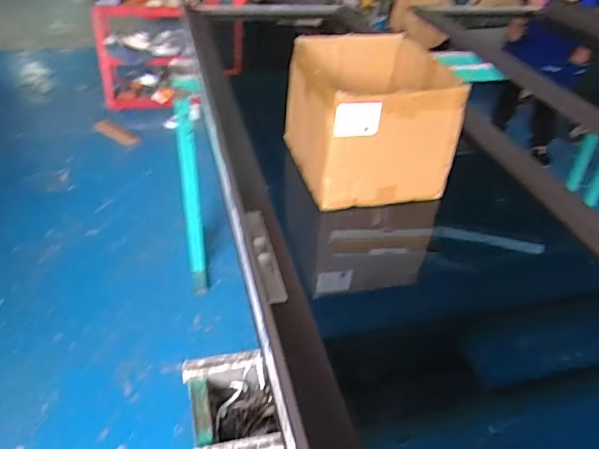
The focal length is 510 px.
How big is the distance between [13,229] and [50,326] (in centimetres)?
73.1

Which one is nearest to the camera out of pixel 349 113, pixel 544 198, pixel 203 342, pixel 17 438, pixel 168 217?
pixel 349 113

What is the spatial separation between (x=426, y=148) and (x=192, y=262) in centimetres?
127.0

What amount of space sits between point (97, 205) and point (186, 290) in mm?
806

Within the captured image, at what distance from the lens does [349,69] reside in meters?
1.240

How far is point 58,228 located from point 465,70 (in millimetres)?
1938

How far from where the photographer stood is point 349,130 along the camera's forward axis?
0.956 m

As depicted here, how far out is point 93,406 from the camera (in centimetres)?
165.4

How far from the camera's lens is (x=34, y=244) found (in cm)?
233.8

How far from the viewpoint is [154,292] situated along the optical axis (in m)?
2.080

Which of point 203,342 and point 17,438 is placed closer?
point 17,438

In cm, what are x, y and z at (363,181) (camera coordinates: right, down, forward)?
(13.0, -8.8, 103.6)

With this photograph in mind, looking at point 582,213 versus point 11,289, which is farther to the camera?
point 11,289

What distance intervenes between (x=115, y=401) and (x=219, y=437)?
43.86 inches

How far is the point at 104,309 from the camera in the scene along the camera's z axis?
200.7cm

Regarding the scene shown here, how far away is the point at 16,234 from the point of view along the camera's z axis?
239.5cm

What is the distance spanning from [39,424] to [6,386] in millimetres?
225

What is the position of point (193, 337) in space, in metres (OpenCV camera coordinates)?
(-0.395, 0.419, 1.887)

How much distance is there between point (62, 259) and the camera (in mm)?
2256

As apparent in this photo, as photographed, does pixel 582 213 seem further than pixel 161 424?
No

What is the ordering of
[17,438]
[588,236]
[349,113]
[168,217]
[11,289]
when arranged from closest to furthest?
[349,113]
[588,236]
[17,438]
[11,289]
[168,217]

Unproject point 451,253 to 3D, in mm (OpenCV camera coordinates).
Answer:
(678, 129, 2264)

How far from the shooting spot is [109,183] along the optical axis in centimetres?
269.7
